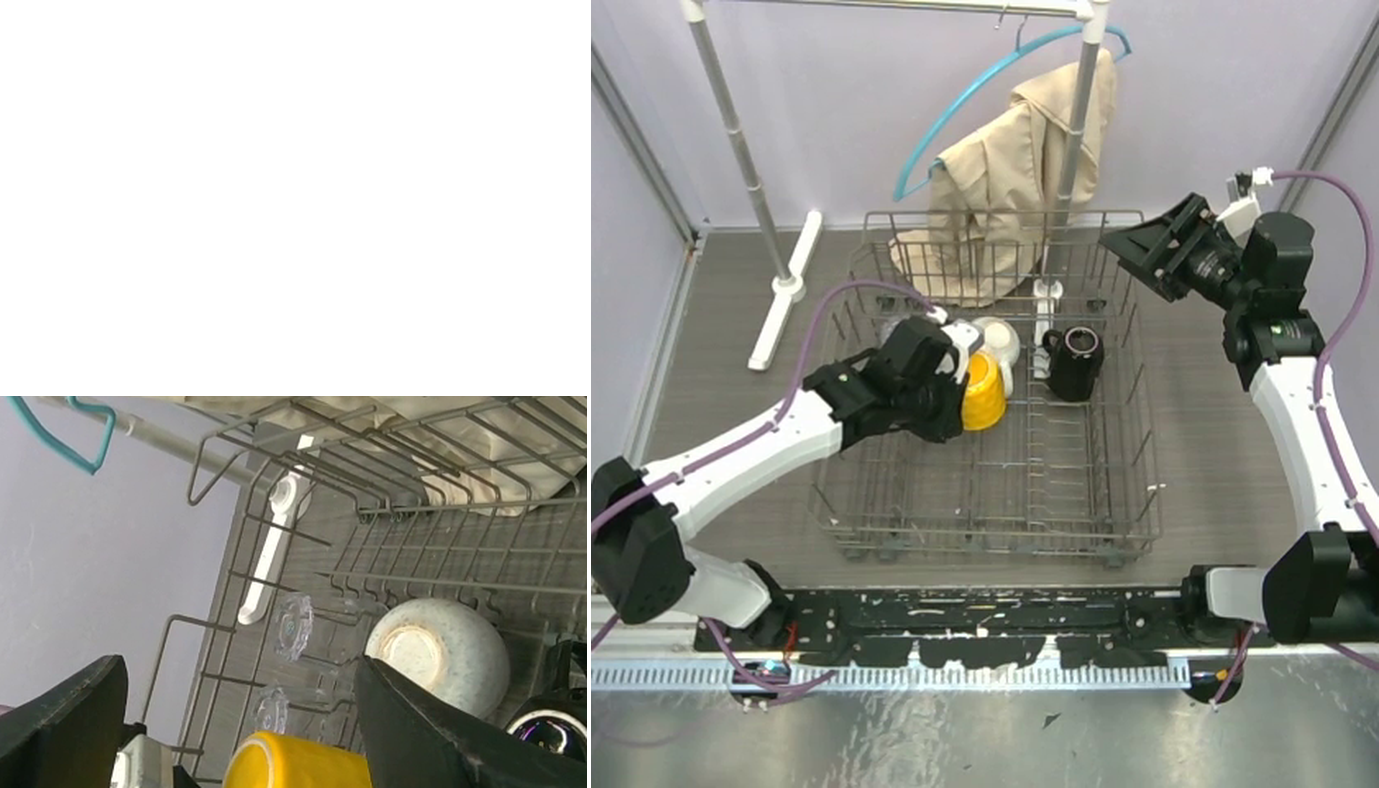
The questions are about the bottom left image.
Prompt: With respect to the gripper, is the white mug at <438, 653> located on the left or on the right? Return JSON.
Response: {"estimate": "right"}

Prompt: How far does the hand need to go straight ahead to be even with the white mug at <438, 653>? I need it in m. Return JSON.
Response: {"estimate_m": 0.123}

